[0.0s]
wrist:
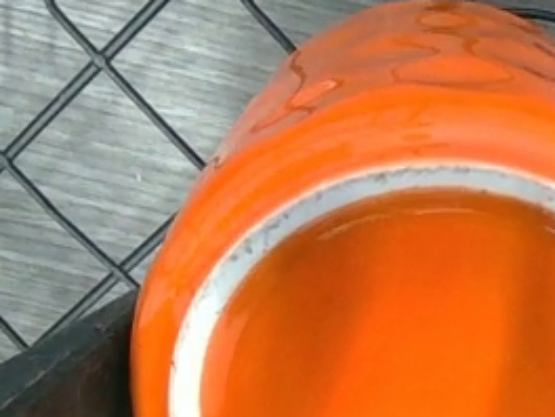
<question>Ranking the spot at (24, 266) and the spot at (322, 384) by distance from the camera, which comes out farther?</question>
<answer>the spot at (24, 266)</answer>
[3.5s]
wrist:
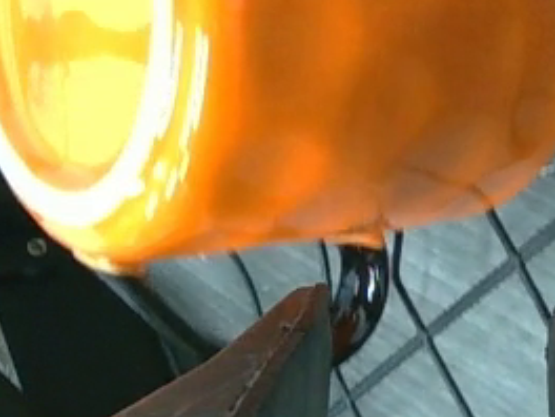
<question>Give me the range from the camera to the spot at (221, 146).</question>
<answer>12.9 centimetres</answer>
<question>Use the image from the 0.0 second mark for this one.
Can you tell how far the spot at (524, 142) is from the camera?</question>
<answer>10.2 centimetres</answer>
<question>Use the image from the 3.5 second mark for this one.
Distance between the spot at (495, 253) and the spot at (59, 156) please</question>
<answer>9.9 centimetres</answer>
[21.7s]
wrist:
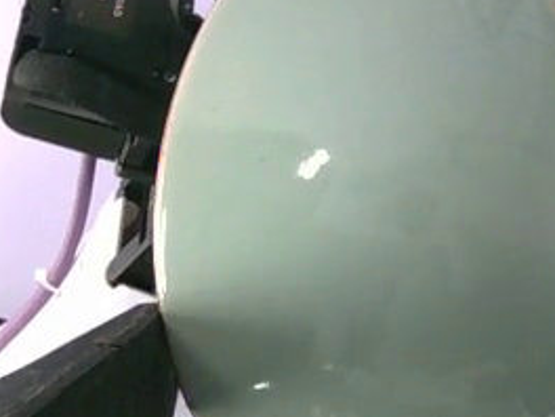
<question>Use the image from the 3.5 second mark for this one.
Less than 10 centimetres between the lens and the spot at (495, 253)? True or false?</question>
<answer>false</answer>
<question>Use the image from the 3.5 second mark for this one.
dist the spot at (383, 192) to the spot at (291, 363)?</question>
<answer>4.7 centimetres</answer>
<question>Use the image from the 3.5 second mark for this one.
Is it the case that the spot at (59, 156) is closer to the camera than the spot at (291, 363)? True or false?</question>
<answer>false</answer>
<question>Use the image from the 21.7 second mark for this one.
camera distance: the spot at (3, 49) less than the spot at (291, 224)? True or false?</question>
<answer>false</answer>
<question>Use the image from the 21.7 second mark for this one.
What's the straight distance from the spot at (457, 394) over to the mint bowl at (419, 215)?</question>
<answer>2.8 centimetres</answer>
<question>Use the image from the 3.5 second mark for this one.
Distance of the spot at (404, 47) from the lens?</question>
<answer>14.1 centimetres</answer>
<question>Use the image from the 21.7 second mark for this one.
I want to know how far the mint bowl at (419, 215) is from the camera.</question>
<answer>12.2 centimetres</answer>
